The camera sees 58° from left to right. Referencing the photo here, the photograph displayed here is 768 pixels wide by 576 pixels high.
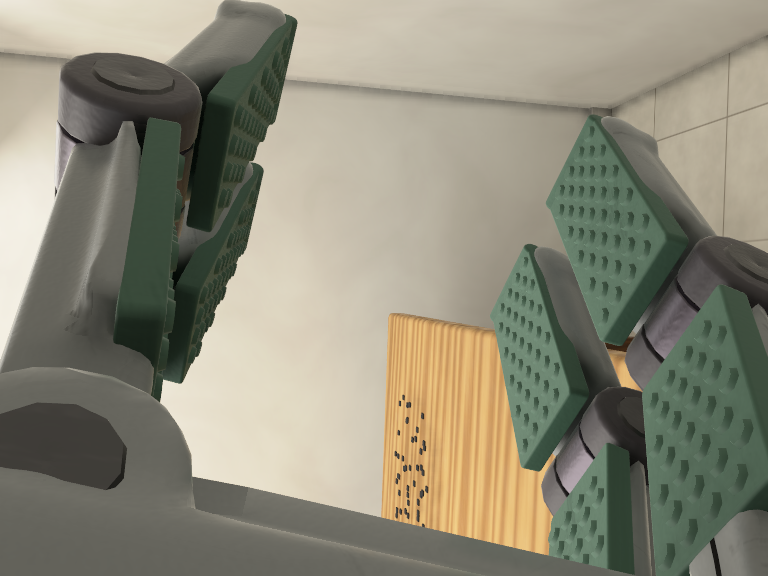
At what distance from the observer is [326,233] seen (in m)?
2.02

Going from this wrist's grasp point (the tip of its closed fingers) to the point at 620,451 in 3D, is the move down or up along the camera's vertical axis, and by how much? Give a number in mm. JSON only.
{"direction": "down", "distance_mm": 36}

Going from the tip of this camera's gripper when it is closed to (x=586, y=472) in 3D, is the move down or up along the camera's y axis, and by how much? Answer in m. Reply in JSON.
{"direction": "down", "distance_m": 0.040}

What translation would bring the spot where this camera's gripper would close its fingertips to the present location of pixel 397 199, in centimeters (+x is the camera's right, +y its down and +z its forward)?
(3.6, -25.0, 193.3)

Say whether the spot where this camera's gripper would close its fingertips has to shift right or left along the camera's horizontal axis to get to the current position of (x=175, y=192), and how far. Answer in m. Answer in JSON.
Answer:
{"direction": "left", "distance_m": 0.024}

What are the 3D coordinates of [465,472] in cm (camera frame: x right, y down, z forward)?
(13.6, 30.8, 116.6)

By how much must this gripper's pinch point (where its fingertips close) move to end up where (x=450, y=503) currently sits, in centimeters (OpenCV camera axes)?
(11.4, 39.5, 111.1)

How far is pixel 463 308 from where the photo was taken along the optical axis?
82.85 inches

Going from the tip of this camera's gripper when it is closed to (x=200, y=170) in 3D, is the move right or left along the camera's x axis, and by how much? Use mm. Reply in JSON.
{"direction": "left", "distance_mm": 28}

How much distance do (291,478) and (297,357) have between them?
348 mm

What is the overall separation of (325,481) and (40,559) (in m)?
2.07

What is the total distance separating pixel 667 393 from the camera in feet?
0.29

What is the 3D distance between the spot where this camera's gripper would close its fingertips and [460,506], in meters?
1.13

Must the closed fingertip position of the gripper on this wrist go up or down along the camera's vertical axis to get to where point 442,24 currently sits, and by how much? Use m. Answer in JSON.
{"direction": "up", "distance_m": 0.571}

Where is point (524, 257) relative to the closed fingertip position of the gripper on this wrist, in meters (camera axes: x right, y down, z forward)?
(0.026, 0.006, 0.017)

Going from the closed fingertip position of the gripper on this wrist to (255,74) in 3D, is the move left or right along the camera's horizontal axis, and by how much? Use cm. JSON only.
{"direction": "left", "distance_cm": 2.2}

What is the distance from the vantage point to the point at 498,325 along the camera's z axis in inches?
5.92

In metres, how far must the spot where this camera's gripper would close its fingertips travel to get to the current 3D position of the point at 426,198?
1.97

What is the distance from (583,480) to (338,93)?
79.30 inches

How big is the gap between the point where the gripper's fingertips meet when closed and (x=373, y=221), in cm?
192.8
